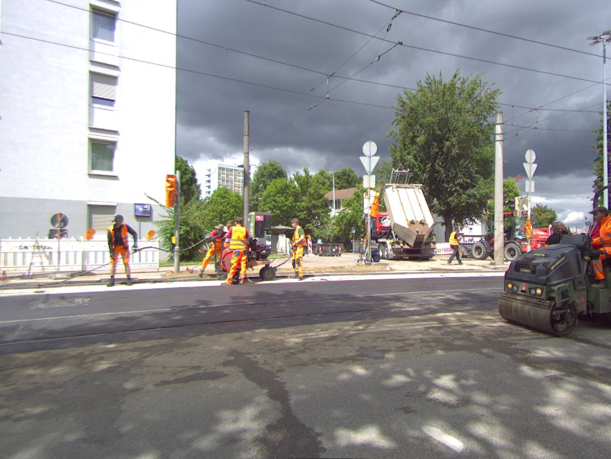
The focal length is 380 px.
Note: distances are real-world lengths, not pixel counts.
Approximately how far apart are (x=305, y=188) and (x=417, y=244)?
140ft

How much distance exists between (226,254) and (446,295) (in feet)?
19.4

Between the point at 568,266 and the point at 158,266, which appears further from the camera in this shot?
the point at 158,266

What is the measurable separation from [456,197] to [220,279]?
33.6m

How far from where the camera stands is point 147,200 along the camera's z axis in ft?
58.5

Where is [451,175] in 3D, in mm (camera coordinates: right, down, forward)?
(15859, -5580, 39780)

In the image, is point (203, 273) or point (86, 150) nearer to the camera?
point (203, 273)

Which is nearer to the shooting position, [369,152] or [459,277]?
[459,277]

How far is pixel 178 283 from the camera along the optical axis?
9920 millimetres

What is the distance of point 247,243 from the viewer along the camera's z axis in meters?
11.3

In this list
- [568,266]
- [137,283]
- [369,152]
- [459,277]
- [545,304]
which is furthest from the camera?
[369,152]

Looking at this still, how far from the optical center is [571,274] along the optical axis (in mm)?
5991

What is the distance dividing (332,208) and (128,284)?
47090 millimetres

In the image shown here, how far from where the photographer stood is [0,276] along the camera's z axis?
10.0m

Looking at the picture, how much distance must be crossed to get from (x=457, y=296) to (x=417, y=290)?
3.44 feet

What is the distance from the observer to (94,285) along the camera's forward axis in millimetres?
9410

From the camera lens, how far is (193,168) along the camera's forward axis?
61.9m

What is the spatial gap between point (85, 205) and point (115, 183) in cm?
147

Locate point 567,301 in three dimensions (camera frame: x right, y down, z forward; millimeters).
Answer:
(4035, 1068, 5516)

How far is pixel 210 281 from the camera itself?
417 inches

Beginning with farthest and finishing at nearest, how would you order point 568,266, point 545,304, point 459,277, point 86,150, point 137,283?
point 86,150 > point 459,277 > point 137,283 > point 568,266 > point 545,304

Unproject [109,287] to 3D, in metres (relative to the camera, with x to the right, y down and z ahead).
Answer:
(-4.54, 1.30, 9.07)

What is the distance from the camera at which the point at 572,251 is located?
19.7ft
